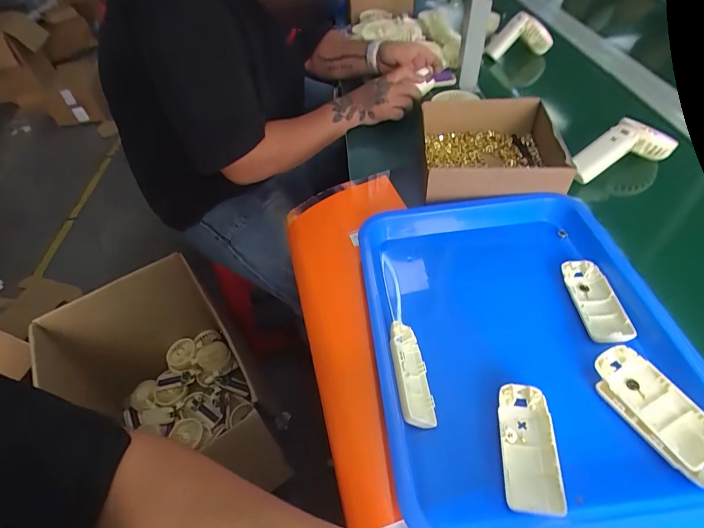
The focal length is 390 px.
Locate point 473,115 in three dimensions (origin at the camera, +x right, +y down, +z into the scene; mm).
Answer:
(205, -250, 652)

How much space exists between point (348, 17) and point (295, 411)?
3.322 feet

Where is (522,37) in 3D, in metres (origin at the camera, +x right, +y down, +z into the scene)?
(0.383, -0.509, 0.869)

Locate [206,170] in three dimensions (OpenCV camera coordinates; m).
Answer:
(-0.286, -0.184, 0.758)

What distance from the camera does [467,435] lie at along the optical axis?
37.5 centimetres

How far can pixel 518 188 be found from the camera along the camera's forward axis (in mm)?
528

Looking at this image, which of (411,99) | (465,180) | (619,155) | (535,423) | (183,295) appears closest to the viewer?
(535,423)

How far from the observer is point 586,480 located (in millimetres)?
339

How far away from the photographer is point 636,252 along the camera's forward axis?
1259 mm

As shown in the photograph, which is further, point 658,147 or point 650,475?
point 658,147

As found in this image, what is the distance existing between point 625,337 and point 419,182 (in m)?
0.363

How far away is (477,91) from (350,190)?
407mm

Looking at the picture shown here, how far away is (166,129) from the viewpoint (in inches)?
26.43

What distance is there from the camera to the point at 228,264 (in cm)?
79.8

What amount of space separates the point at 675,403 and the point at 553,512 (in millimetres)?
154

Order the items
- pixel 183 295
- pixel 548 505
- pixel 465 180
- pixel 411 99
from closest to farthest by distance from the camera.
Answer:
pixel 548 505 → pixel 465 180 → pixel 411 99 → pixel 183 295

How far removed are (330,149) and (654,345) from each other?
22.70 inches

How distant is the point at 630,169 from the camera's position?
2.120 ft

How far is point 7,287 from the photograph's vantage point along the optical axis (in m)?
1.491

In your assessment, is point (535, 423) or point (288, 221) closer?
point (535, 423)

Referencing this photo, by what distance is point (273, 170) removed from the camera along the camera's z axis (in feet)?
2.289

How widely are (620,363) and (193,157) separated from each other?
723mm

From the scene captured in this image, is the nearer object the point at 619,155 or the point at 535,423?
the point at 535,423
